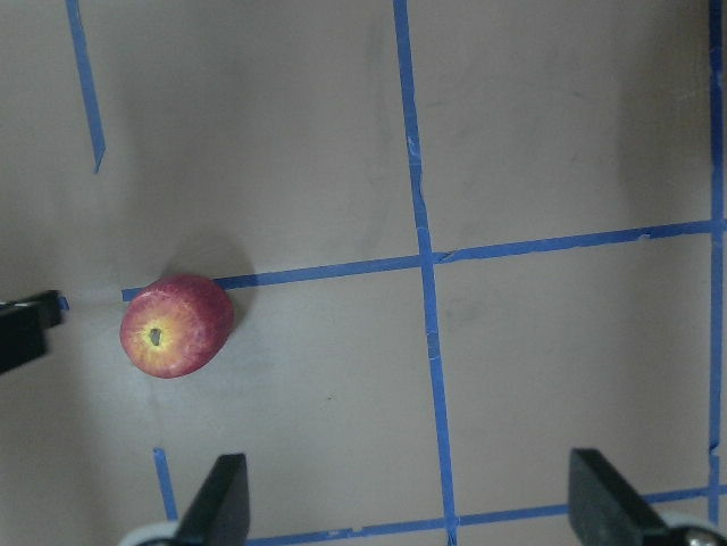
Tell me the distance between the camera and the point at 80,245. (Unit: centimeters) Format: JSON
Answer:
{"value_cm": 42.3}
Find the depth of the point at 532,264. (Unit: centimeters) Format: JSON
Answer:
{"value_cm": 42.9}
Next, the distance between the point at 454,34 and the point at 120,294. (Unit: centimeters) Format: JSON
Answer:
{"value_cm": 33.2}
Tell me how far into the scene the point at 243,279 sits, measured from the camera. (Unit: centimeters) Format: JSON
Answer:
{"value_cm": 42.9}
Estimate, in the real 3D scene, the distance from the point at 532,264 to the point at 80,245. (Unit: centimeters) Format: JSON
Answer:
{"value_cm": 36.4}
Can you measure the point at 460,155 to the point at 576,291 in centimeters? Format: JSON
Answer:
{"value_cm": 14.7}
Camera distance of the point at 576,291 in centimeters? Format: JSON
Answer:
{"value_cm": 43.4}
